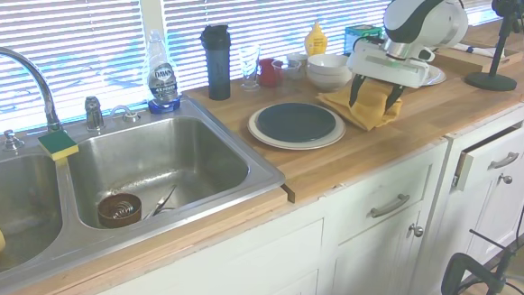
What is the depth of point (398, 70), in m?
0.902
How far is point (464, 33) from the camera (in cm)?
74.3
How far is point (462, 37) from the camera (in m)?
0.747
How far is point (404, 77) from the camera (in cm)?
90.9
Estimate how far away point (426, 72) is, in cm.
89.4
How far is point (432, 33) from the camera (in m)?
0.725
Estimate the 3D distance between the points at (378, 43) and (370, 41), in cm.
2.2
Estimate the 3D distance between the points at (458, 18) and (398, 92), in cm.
25.3
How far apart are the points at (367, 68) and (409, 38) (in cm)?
18.4
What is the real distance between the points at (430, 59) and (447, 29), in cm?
15.3
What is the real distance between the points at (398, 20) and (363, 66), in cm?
19.6
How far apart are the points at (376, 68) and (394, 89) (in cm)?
8.7
